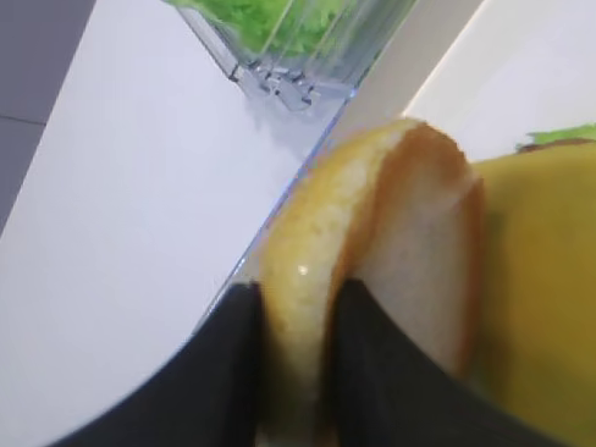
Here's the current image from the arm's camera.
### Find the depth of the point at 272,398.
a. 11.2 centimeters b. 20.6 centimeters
a

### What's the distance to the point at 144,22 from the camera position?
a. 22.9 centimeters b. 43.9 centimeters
b

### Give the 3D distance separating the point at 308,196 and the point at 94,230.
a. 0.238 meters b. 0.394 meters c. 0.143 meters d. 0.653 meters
b

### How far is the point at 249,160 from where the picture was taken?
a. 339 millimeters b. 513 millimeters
a

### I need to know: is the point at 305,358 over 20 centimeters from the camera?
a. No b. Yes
a

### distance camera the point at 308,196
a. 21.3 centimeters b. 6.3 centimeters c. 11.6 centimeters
c

